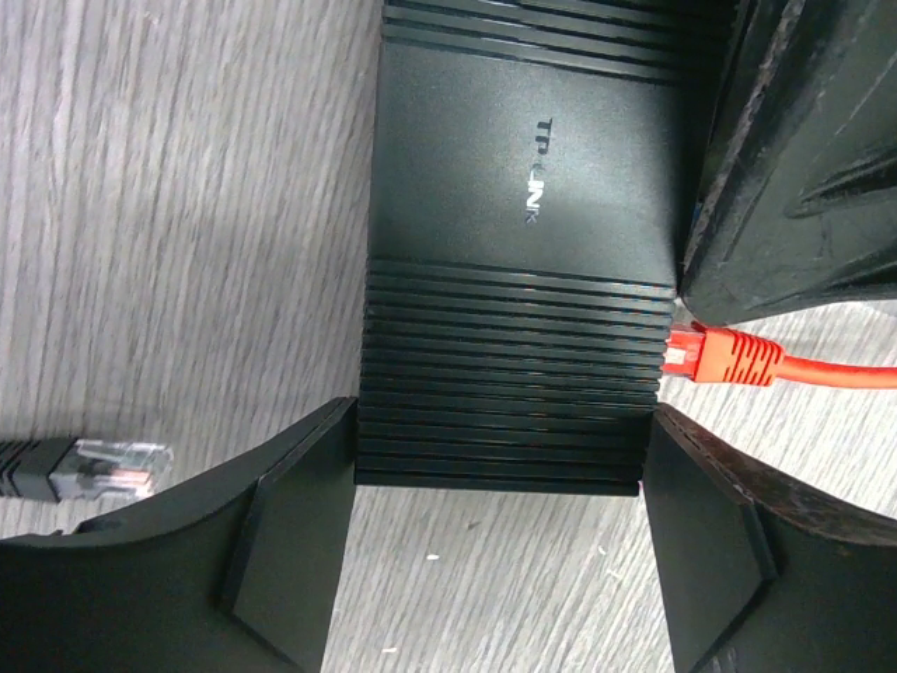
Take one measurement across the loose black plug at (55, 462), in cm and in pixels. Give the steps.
True size ≈ 1.4 cm
Opposite edges: (55, 439), (55, 501)
Size in the image = 501 − 439 = 62 px
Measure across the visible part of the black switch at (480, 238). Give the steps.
True size ≈ 6.1 cm
Opposite edges: (368, 233), (676, 249)
Size in the image = √((676 − 368)² + (249 − 233)²) = 308 px
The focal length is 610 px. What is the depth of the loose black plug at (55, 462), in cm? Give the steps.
Depth = focal length × true size ÷ size in the image = 610 × 1.4 ÷ 62 = 13.8 cm
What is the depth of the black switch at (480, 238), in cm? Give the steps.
Depth = focal length × true size ÷ size in the image = 610 × 6.1 ÷ 308 = 12.1 cm
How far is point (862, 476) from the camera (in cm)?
18.5
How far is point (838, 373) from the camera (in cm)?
15.3
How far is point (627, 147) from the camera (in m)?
0.12
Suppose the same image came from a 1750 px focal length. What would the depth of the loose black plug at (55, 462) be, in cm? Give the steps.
Depth = focal length × true size ÷ size in the image = 1750 × 1.4 ÷ 62 = 39.5 cm
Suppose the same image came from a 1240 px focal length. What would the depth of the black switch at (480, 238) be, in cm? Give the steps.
Depth = focal length × true size ÷ size in the image = 1240 × 6.1 ÷ 308 = 24.6 cm
